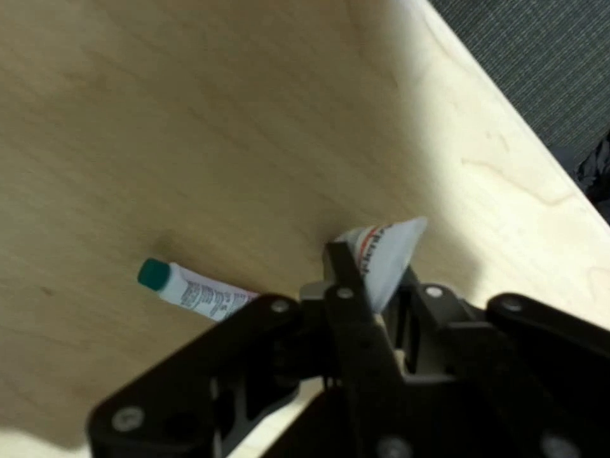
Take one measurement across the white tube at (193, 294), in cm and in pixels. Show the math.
Real span ≈ 1.5 cm
Edges: (189, 308), (201, 275)
Span in pixels = √((201 - 189)² + (308 - 275)²) = 35 px
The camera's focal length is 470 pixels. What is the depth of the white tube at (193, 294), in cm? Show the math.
Depth = focal length · real span / span in pixels = 470 · 1.5 / 35 = 20.1 cm
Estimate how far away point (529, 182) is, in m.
0.206
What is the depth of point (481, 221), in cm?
21.3
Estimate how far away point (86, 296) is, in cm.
20.4
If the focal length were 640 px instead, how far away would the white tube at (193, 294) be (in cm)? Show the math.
Depth = focal length · real span / span in pixels = 640 · 1.5 / 35 = 27.4 cm
